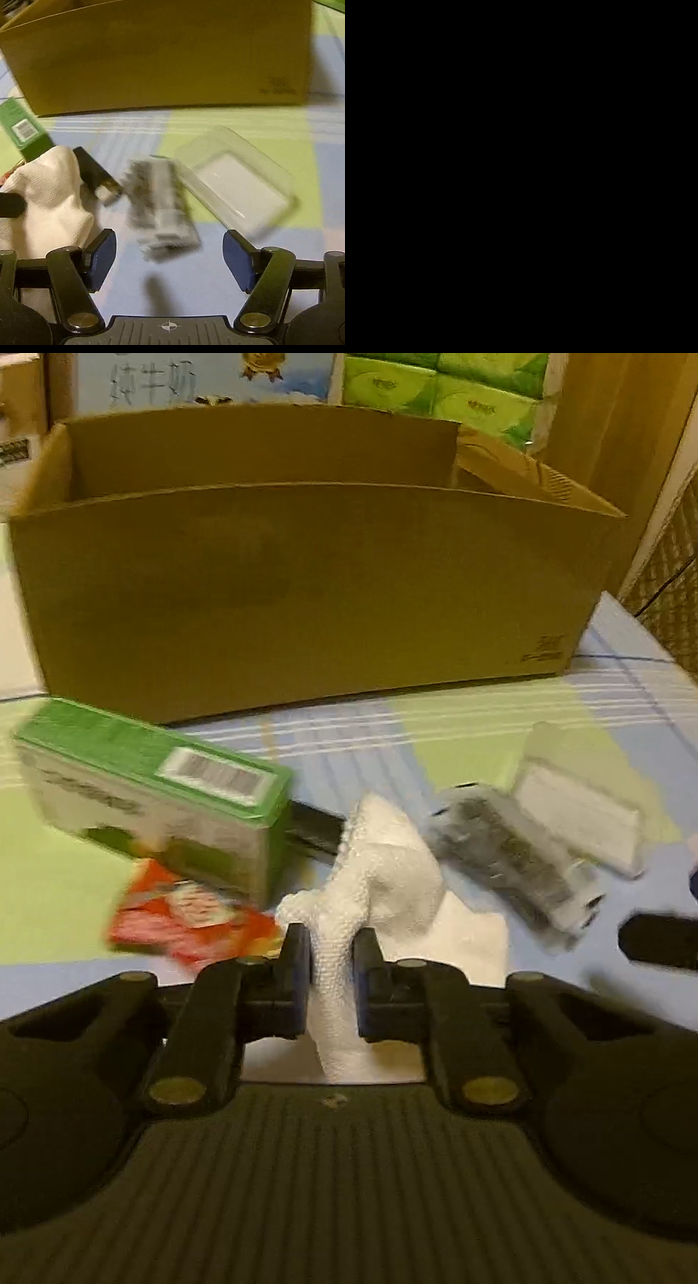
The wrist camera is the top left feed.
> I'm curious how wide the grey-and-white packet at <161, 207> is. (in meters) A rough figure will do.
0.05 m
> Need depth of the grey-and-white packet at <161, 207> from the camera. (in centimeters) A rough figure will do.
21 cm
